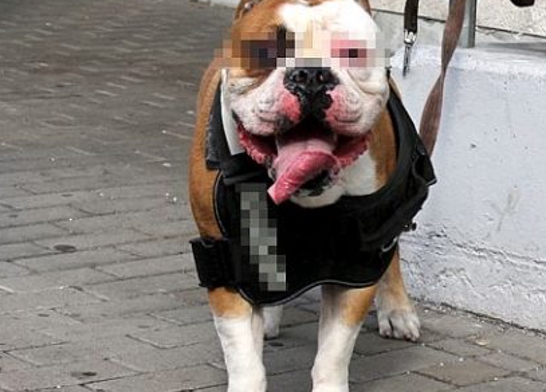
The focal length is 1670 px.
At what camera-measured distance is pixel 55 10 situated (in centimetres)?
1361

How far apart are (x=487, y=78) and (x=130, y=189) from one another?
235 centimetres

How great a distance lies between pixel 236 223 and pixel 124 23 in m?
8.66

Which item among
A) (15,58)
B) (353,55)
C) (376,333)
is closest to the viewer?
(353,55)

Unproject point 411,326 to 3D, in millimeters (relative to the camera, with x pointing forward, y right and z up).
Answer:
(5527, 457, -433)

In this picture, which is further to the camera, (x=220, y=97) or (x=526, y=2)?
(x=526, y=2)

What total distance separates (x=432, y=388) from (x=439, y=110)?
1.07 m

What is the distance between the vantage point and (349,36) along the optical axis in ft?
13.1

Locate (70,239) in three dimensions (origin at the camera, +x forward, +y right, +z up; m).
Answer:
(6.72, -0.81, -0.17)

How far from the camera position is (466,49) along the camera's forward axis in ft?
19.3

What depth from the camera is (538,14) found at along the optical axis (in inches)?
372

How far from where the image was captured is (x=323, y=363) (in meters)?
4.59

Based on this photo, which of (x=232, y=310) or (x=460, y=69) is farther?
(x=460, y=69)

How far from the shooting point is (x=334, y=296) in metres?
4.58

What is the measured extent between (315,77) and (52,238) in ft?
9.96

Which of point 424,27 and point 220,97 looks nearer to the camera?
point 220,97

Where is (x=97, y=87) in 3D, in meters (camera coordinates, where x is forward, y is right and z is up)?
(10.22, -1.07, 0.66)

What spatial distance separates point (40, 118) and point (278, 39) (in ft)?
17.6

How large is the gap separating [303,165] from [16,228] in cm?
311

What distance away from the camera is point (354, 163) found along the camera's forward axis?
13.9 ft

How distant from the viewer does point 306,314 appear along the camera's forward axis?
5852mm

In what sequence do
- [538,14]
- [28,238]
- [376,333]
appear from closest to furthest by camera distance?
1. [376,333]
2. [28,238]
3. [538,14]

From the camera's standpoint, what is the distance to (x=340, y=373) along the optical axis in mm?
4608
